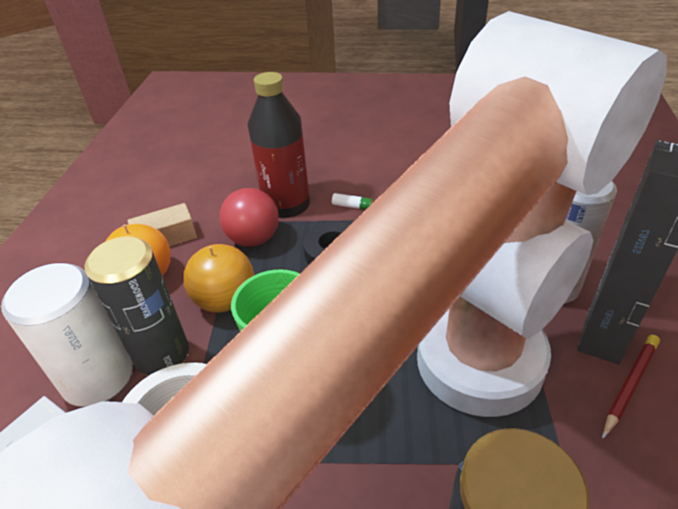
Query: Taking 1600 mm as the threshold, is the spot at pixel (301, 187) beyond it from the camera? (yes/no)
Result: no
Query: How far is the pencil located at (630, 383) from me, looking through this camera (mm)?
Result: Around 468 mm.
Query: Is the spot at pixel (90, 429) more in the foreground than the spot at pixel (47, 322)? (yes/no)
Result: yes
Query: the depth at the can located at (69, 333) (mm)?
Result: It's 426 mm away.
